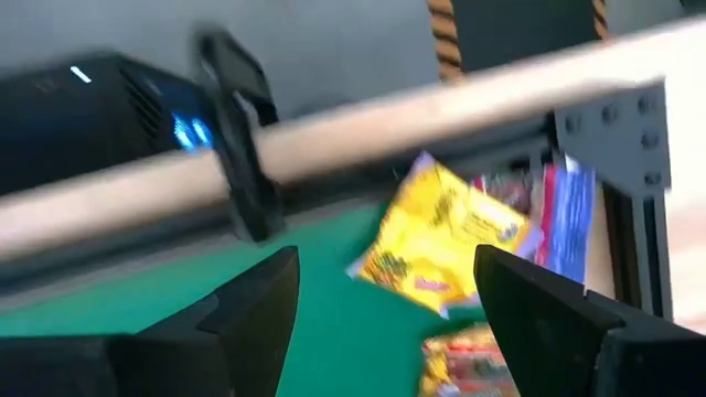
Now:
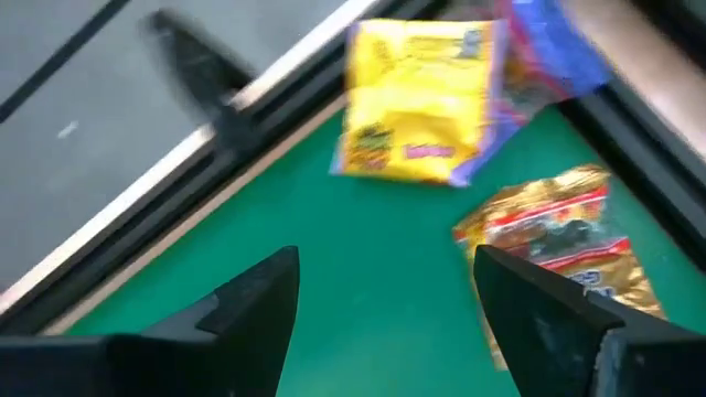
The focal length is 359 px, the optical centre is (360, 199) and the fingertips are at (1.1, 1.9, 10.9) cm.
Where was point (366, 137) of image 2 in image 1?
[387, 260]
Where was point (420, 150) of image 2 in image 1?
[425, 284]
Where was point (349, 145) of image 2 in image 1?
[370, 258]
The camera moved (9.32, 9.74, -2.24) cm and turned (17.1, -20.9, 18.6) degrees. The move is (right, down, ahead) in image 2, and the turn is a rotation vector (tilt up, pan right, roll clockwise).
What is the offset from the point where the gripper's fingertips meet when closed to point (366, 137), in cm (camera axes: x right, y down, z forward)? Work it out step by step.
Same point in image 1: (387, 260)
Lens distortion: small
With the camera's turn undone = (387, 260) rotated by (-17.1, 20.9, -18.6) degrees = (582, 354)
Parallax in y = 354 − 137 = 217 px
Pixels from centre = 354 − 199 = 155 px
Depth = (focal length × move down − pixels from centre × move ahead) / parallax = (359 × 9.74 − 155 × (-2.24)) / 217 = (3496.66 − (-347.2)) / 217 = 3843.86 / 217 = 17.7 cm
Right of the camera = (x − centre x) × depth / focal length = (366 − 360) × 17.7 / 359 = 0.3 cm
Down from the camera = (y − centre y) × depth / focal length = (137 − 199) × 17.7 / 359 = -3.1 cm
Offset = (right, down, depth) − fingertips = (0.3, -3.1, 17.7) − (1.1, 1.9, 10.9) = (-0.8, -5.0, 6.8) cm
Would closing now pinch that exact spot? no
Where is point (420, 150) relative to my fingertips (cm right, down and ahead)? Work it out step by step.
Same point in image 1: (425, 284)
Lens distortion: small
With the camera's turn undone = (425, 284) rotated by (-17.1, 20.9, -18.6) degrees = (650, 376)
Parallax in x = 650 − 420 = 230 px
Pixels from centre = 650 − 360 = 290 px
Depth = (focal length × move right − pixels from centre × move ahead) / parallax = (359 × 9.32 − 290 × (-2.24)) / 230 = (3345.88 − (-649.6)) / 230 = 3995.48 / 230 = 17.4 cm
Right of the camera = (x − centre x) × depth / focal length = (420 − 360) × 17.4 / 359 = 2.9 cm
Down from the camera = (y − centre y) × depth / focal length = (150 − 199) × 17.4 / 359 = -2.4 cm
Offset = (right, down, depth) − fingertips = (2.9, -2.4, 17.4) − (1.1, 1.9, 10.9) = (1.8, -4.3, 6.5) cm
Would closing now pinch that exact spot? no
